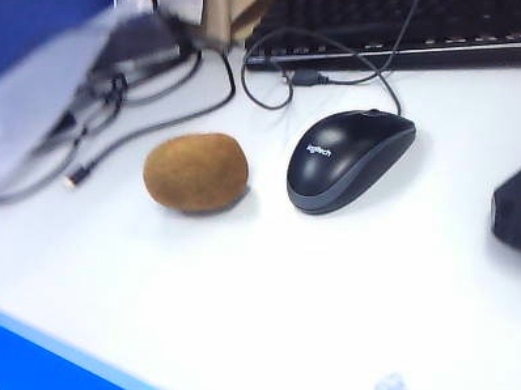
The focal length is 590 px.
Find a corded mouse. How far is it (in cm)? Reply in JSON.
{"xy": [346, 152], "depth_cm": 38.7}
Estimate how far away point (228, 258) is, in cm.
38.1
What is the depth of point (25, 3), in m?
0.61
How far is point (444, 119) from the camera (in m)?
0.45
